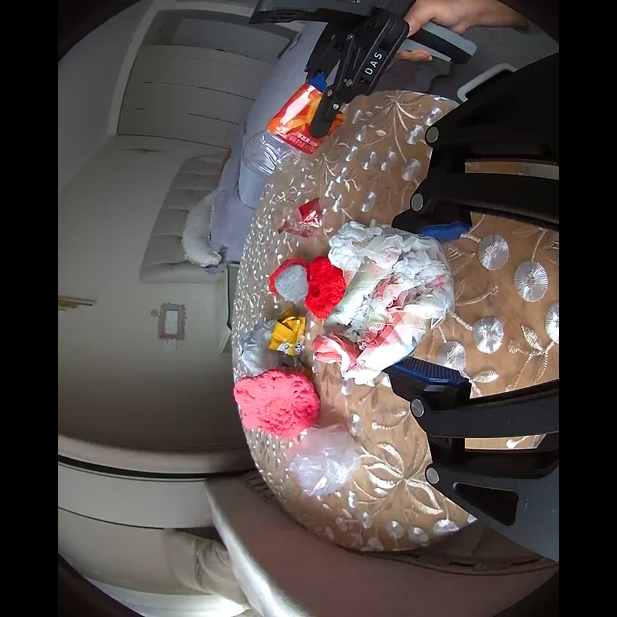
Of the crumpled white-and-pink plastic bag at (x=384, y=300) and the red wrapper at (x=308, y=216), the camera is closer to the crumpled white-and-pink plastic bag.
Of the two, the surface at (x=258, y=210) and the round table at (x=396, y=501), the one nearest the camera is the round table at (x=396, y=501).
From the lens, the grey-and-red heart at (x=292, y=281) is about thirty centimetres away.
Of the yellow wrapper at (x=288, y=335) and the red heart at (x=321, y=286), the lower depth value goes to the red heart.
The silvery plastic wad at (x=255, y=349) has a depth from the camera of thirty-five centimetres.
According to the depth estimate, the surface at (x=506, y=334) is twelve centimetres from the camera.
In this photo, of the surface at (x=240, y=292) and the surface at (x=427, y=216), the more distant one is the surface at (x=240, y=292).
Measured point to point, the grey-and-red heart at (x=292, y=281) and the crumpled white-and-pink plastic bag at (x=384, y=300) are twenty-three centimetres apart.
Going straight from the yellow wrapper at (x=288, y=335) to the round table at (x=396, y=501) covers twenty-four centimetres.
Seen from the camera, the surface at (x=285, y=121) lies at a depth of sixteen centimetres.
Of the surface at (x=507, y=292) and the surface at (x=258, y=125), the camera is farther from the surface at (x=258, y=125).
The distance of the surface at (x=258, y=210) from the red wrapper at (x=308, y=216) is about thirty-eight centimetres.
